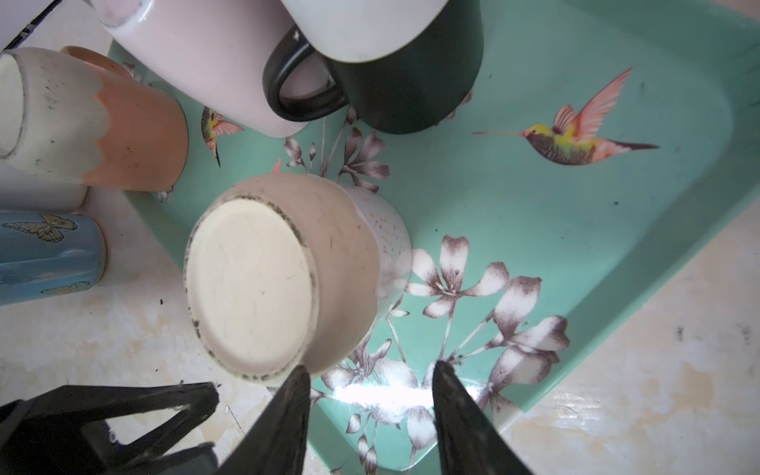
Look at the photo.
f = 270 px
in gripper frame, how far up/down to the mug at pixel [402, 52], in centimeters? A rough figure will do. up by 10cm
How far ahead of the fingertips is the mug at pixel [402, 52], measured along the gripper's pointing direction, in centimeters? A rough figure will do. 6cm
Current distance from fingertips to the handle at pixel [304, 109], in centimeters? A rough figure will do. 15cm
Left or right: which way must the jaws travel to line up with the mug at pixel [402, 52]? right
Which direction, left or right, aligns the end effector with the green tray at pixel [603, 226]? right
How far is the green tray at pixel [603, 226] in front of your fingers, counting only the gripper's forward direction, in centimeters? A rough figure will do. 6cm
